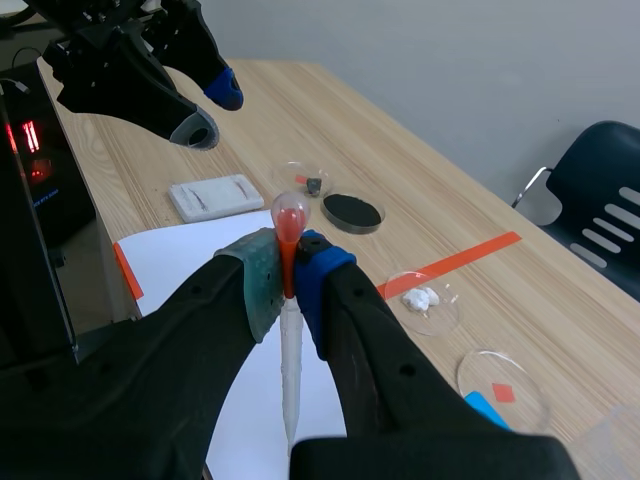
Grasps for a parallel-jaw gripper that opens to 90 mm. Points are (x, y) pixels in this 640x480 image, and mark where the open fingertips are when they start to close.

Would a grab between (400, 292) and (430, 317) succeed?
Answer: Yes

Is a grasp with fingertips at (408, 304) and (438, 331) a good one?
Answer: No

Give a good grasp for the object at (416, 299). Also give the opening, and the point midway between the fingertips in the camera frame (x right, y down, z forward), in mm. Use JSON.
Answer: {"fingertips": [[401, 281], [440, 322]], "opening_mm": 66, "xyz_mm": [107, 72, 445]}

